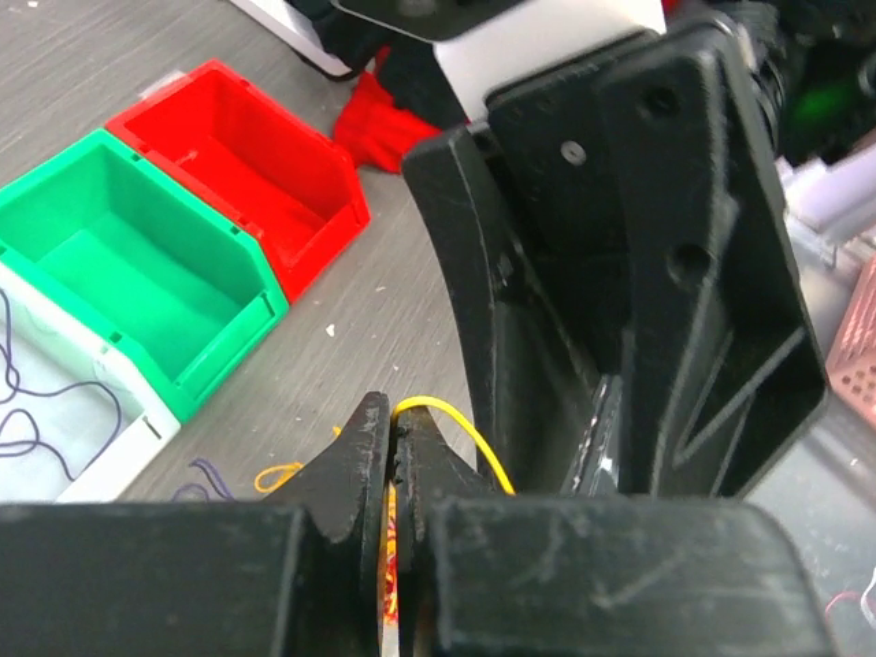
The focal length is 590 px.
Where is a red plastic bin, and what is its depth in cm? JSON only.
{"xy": [263, 167], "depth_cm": 53.4}
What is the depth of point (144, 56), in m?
0.56
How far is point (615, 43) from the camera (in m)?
0.14
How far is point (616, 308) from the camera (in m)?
0.17
